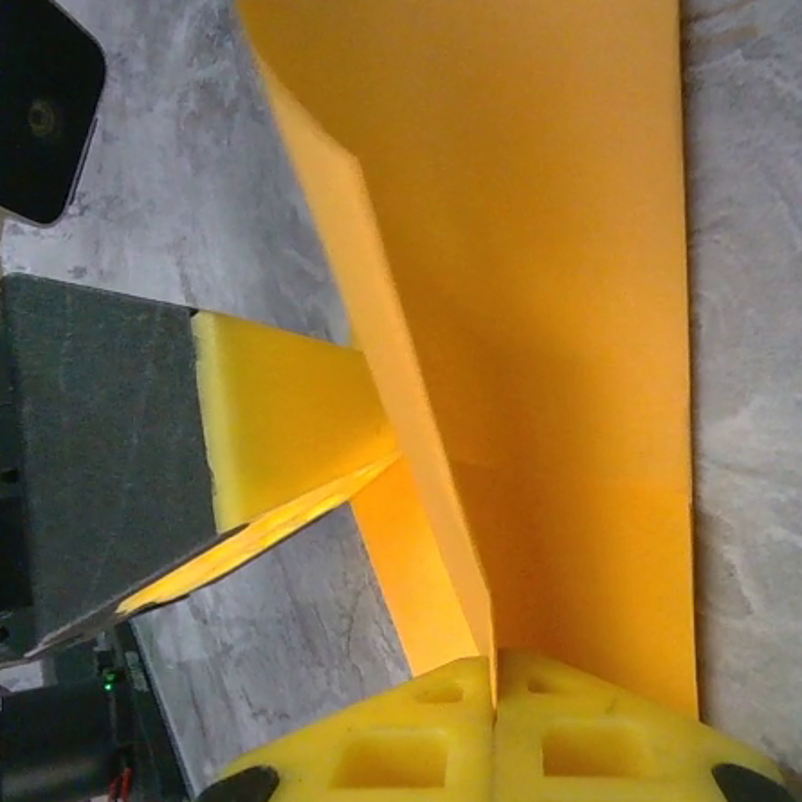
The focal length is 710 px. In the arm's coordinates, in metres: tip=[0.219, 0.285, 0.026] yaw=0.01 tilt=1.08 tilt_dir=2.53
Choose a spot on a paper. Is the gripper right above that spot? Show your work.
Paper: at (557, 314)
Where the gripper would land: (560, 675)
Offset right in the picture ≈ 0.014 m
Offset up in the picture ≈ 0.048 m
Picture right, in the arm's axes = (cos(yaw), sin(yaw)) = (cos(0.01), sin(0.01)) = (1.000, 0.010)
Picture up, in the arm's axes = (-sin(yaw), cos(yaw)) = (-0.010, 1.000)
Move = offset right × picture right + offset up × picture up = 0.014 × (1.000, 0.010) + 0.048 × (-0.010, 1.000) = (0.014, 0.048) m
Goal = tip + move = (0.219, 0.285) + (0.014, 0.048) = (0.233, 0.333) m
Length of the move = √(0.014² + 0.048²) = 0.050 m
Lined up (within 0.02 m)? 0.050 ≥ 0.02, so no
